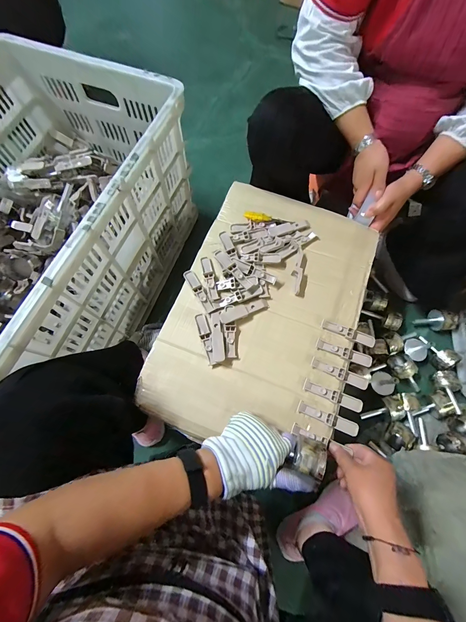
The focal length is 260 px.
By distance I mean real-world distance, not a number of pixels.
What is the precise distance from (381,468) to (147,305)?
0.664 m

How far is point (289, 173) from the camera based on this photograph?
1.989ft

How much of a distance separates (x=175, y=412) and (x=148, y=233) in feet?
1.415

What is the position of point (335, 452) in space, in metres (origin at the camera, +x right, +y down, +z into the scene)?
(0.159, 0.221, 0.409)

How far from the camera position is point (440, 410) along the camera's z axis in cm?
66.1

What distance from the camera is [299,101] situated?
50.5cm

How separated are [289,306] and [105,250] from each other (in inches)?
14.84

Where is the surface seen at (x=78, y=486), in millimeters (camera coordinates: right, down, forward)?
(-160, 181, 272)

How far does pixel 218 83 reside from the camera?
3.805 feet

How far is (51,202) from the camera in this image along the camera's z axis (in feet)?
2.071

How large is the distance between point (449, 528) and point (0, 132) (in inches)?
52.91

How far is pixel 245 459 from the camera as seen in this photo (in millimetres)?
354

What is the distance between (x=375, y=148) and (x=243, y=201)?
0.280 meters

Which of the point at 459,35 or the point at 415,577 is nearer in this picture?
the point at 415,577

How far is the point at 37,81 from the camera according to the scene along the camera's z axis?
675 millimetres

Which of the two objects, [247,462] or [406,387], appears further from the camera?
[406,387]

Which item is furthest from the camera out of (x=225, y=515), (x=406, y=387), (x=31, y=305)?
(x=406, y=387)

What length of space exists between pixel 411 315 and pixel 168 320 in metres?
0.727

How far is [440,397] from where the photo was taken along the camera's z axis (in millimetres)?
663

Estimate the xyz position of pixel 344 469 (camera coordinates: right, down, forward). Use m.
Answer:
(0.162, 0.230, 0.383)

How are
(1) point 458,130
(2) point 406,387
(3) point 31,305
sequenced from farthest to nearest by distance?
(2) point 406,387
(1) point 458,130
(3) point 31,305

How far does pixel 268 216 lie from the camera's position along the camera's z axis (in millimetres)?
559

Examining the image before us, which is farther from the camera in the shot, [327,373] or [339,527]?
[339,527]
